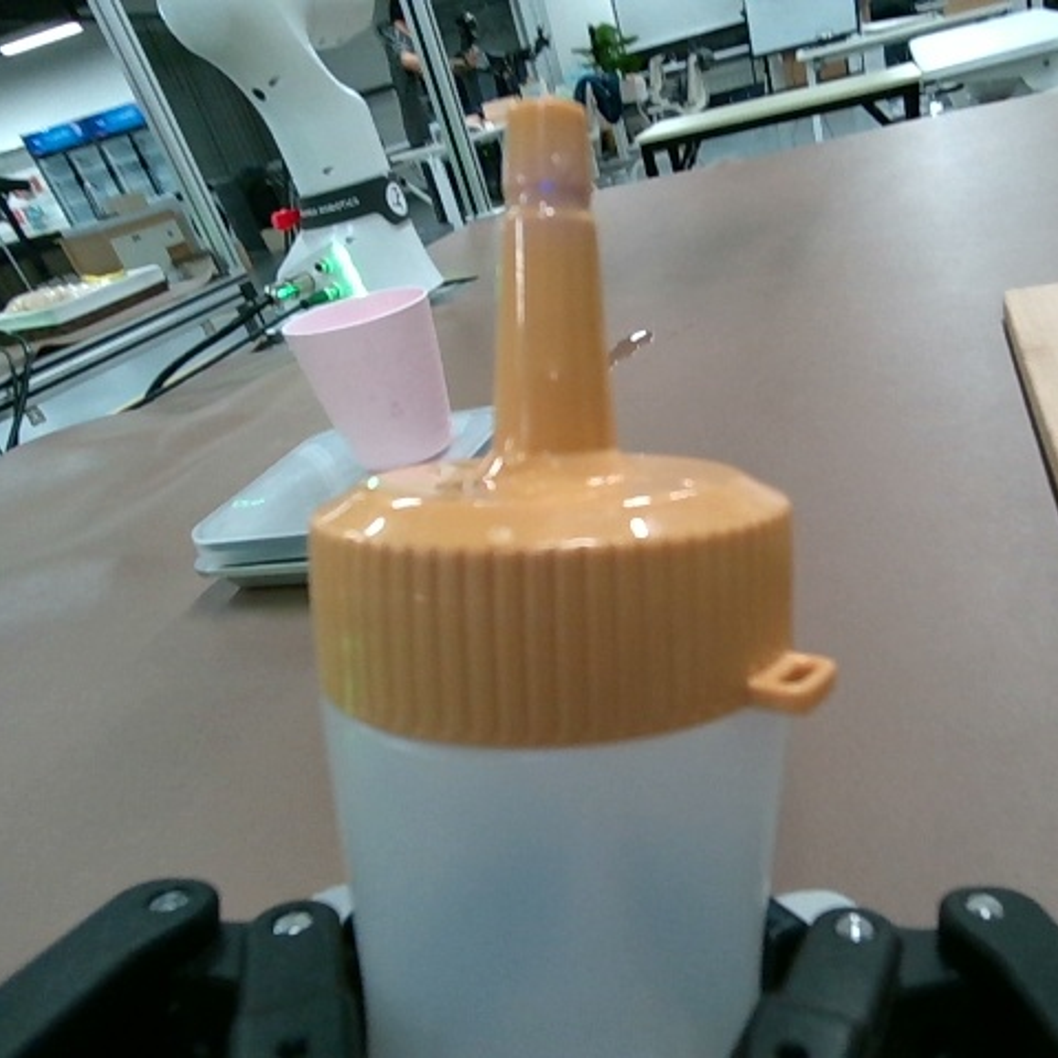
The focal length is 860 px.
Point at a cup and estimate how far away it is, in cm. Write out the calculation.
Position in the image: (366, 351)
Endpoints: (319, 396), (441, 366)
Apparent size = √((441 - 319)² + (396 - 366)²) = 126 px
Physical size ≈ 6.3 cm
Distance = focal length × physical size / apparent size = 860 × 6.3 / 126 = 43.0 cm
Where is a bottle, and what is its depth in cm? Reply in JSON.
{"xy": [560, 673], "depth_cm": 7.5}
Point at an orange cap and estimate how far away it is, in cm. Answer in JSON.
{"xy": [567, 589], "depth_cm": 7.4}
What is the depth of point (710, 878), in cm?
8.9
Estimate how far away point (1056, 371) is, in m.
0.432
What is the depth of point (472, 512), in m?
0.079
